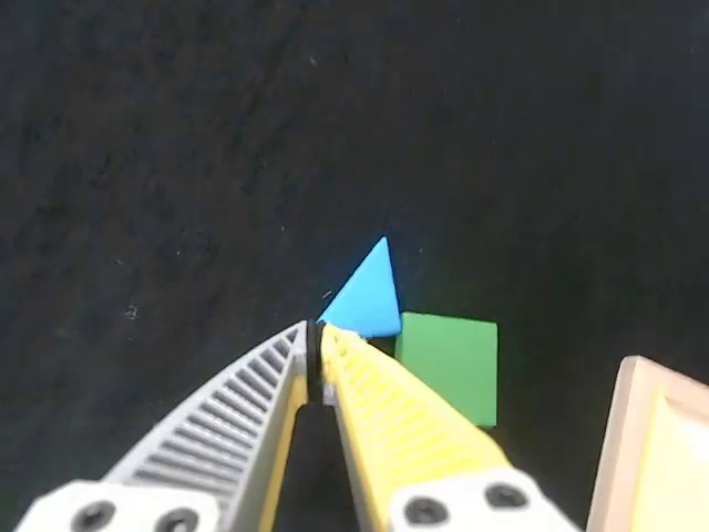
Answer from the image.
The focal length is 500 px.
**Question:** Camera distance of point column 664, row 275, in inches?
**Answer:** 8.3 in

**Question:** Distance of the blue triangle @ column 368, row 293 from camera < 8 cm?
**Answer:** no

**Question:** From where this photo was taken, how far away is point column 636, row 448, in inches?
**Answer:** 7.3 in

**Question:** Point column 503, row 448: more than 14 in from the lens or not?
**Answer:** no

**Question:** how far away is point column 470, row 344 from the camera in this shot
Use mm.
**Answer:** 175 mm

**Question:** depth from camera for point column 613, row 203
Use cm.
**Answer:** 21.4 cm

